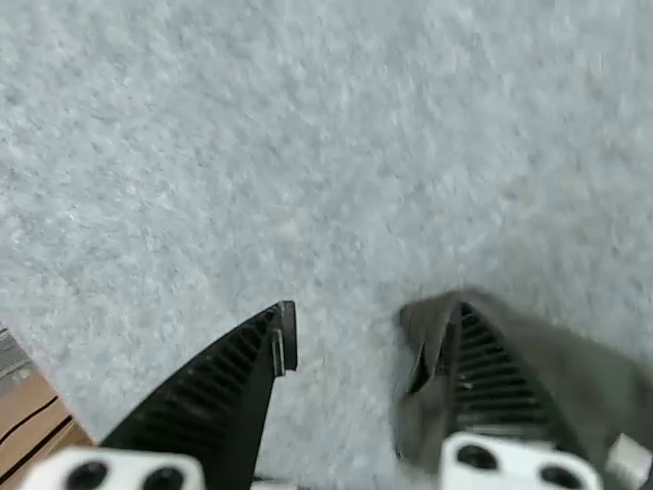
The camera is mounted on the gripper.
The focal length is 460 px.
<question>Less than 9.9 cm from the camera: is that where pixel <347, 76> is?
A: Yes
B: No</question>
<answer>B</answer>
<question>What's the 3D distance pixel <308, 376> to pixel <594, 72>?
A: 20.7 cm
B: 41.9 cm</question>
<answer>A</answer>
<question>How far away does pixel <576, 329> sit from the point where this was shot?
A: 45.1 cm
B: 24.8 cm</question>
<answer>B</answer>
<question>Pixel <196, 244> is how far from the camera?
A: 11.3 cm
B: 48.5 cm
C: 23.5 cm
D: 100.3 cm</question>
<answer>C</answer>
